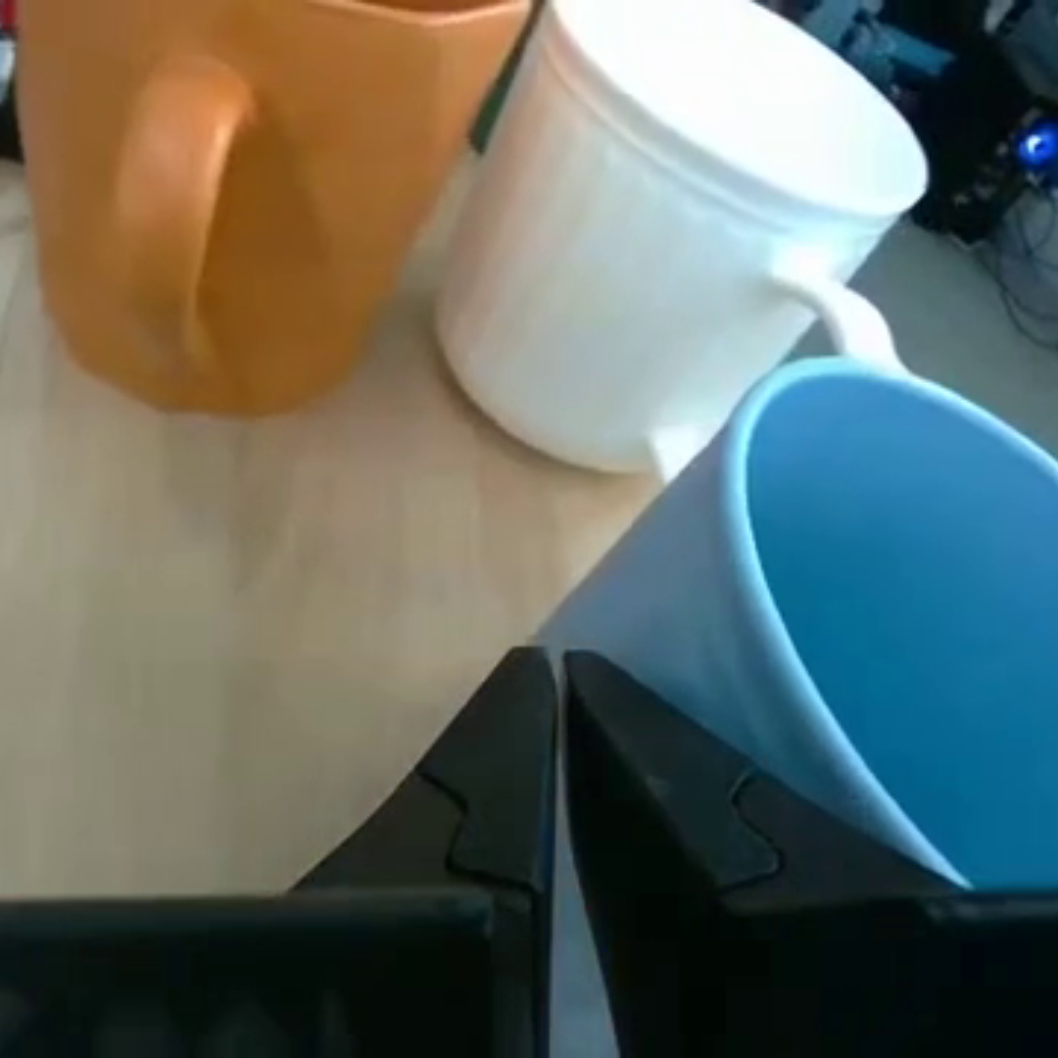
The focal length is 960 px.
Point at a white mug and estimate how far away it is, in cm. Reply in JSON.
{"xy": [703, 174], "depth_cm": 16.7}
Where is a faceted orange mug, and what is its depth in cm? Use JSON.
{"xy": [239, 121], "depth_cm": 13.4}
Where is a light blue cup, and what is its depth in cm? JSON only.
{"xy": [874, 592], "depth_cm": 15.2}
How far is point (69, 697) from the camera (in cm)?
15.9
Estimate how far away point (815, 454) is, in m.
0.136
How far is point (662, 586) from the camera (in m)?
0.106
